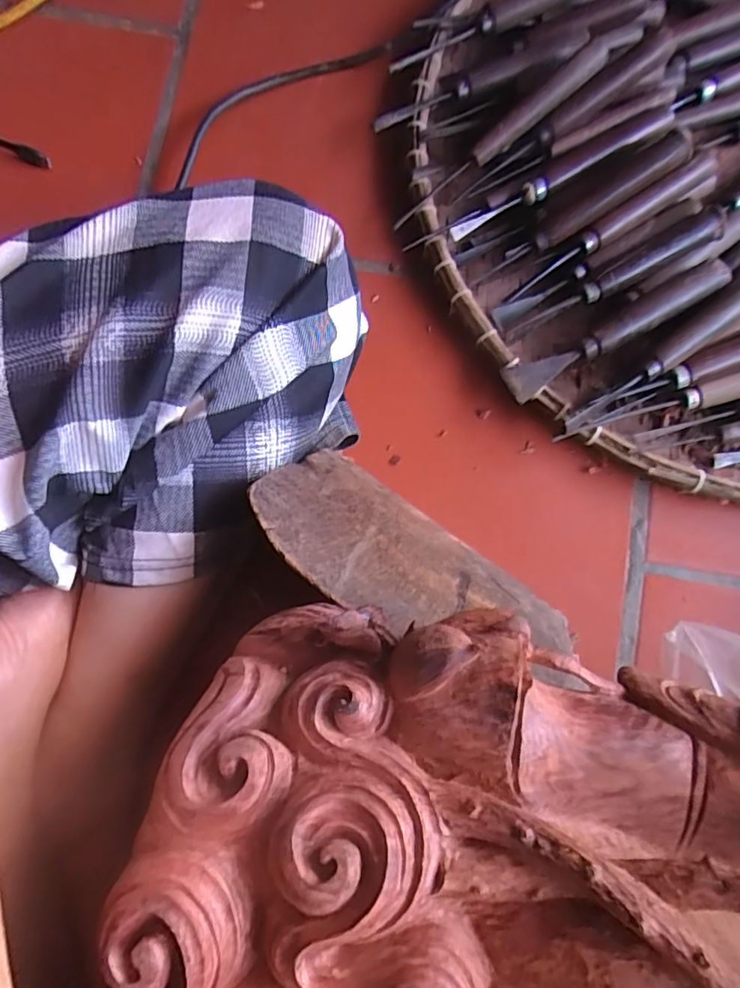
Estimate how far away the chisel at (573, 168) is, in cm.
41.4
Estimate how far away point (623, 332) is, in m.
0.391
